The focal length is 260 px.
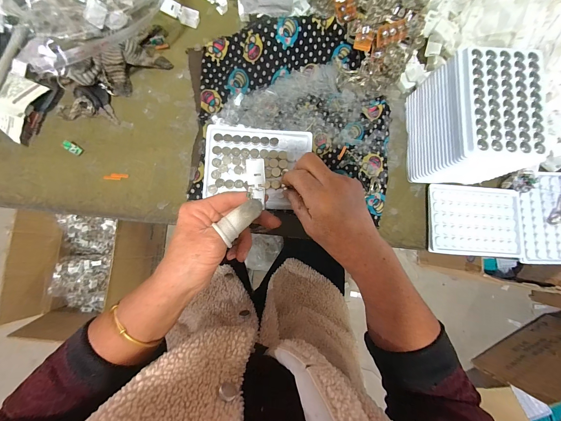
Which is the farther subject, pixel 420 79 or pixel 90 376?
pixel 420 79

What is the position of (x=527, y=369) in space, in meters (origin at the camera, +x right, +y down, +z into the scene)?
(0.842, 0.540, 0.875)

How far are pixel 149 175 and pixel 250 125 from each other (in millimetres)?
154

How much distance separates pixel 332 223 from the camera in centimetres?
24.4

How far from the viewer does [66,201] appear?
33.5cm

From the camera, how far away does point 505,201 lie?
369 millimetres

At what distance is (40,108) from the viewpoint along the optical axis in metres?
0.34

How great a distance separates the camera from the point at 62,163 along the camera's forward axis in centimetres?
33.7

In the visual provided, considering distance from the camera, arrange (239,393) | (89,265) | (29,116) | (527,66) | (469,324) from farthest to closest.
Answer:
1. (469,324)
2. (89,265)
3. (29,116)
4. (527,66)
5. (239,393)

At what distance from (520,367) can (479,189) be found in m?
0.95

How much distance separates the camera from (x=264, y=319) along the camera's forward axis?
1.243ft

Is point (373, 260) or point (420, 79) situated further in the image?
point (420, 79)

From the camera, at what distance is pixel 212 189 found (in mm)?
309

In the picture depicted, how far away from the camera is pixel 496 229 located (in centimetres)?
35.9

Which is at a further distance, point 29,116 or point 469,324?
point 469,324

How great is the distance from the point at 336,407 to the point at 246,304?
23.5 centimetres

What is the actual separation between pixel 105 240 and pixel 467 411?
0.95 m

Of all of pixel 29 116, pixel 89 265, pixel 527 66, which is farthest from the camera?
pixel 89 265

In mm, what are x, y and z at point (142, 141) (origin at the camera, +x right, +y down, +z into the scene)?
(-189, -95, 352)

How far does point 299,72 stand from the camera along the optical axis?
36.5 cm

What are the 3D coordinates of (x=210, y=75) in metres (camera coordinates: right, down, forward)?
(-0.096, -0.185, 0.356)

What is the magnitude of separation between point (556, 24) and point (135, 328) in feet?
1.90

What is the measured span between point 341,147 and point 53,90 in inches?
15.55
